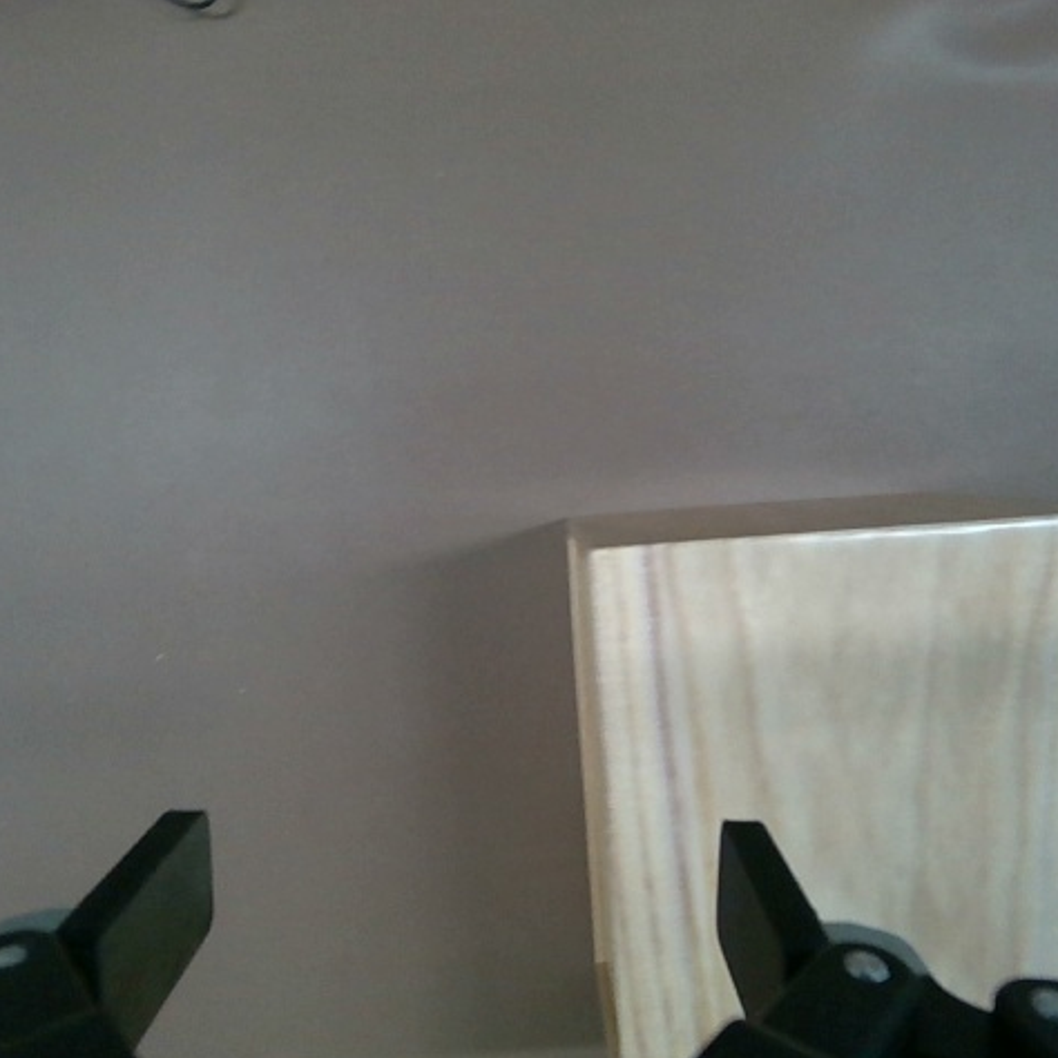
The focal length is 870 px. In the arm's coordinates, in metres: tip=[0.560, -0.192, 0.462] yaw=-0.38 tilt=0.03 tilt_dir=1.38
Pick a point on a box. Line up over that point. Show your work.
Box: pixel (871, 768)
Where the gripper would land: (511, 591)
Offset right in the picture ≈ 0.181 m
Offset up in the picture ≈ -0.069 m
Picture right, in the arm's axes = (cos(yaw), sin(yaw)) = (cos(-0.38), sin(-0.38)) = (0.929, -0.371)
Picture up, in the arm's axes = (-sin(yaw), cos(yaw)) = (0.371, 0.929)
Move = offset right × picture right + offset up × picture up = 0.181 × (0.929, -0.371) + (-0.069) × (0.371, 0.929) = (0.143, -0.131) m
New position = tip + move = (0.560, -0.192) + (0.143, -0.131) = (0.703, -0.323) m
Length of the move = √(0.143² + (-0.131)²) = 0.194 m
Lined up already (within 0.02 m)? 0.194 ≥ 0.02, so no
